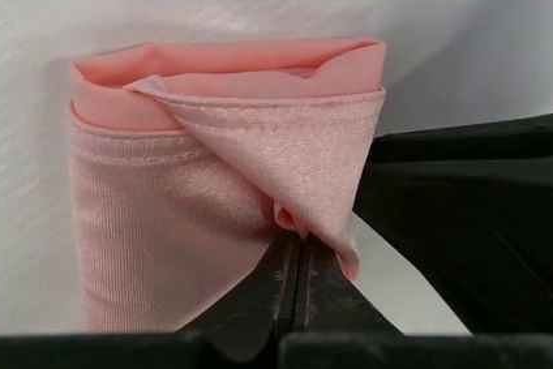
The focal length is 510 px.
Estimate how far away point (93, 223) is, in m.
0.123
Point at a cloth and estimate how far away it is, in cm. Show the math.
Location: (206, 146)
Endpoints: (72, 189), (358, 182)
Apparent size = sqrt((358 - 72)**2 + (189 - 182)**2) = 286 px
Real size ~ 6.9 cm
Depth = focal length * real size / apparent size = 510 * 6.9 / 286 = 12.3 cm
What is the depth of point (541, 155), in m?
0.128
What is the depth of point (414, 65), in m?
0.158
